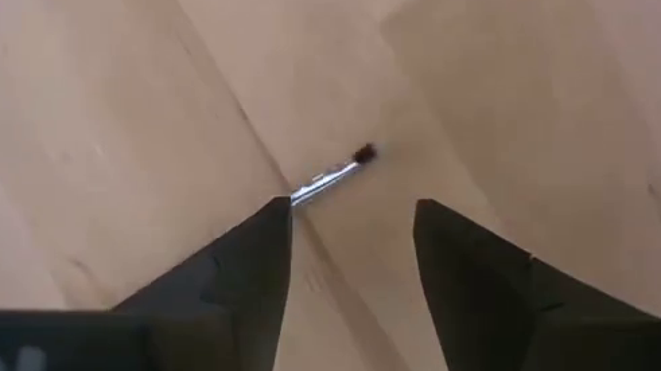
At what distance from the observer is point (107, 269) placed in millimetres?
147

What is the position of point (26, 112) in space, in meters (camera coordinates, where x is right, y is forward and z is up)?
(-0.107, 0.149, 0.026)

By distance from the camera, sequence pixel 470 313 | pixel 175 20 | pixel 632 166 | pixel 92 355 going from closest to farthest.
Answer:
pixel 92 355 → pixel 470 313 → pixel 632 166 → pixel 175 20

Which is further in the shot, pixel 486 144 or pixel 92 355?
pixel 486 144

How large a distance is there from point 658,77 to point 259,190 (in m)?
0.110

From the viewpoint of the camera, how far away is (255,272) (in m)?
0.072

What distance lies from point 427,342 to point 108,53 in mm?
135

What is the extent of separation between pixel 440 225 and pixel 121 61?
11.5cm

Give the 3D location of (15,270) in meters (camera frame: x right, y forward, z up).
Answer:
(-0.115, 0.156, -0.031)

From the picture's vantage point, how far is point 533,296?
0.062 metres

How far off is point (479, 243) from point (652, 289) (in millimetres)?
67

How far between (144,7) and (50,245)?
89mm

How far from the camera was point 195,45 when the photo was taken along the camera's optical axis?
134 millimetres

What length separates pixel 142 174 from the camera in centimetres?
14.1

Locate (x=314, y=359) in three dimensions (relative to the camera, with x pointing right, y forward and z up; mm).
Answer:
(-5, 134, -53)

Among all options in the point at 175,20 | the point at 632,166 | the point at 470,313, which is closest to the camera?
the point at 470,313

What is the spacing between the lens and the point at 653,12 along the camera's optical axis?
0.107 metres

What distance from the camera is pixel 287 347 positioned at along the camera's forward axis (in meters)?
0.136

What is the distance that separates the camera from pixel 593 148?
0.113 meters

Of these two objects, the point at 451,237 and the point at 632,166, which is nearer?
the point at 451,237

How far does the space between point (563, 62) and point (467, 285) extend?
0.233ft

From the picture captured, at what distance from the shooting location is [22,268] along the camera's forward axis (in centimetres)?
15.5

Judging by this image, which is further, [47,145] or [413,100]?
[47,145]
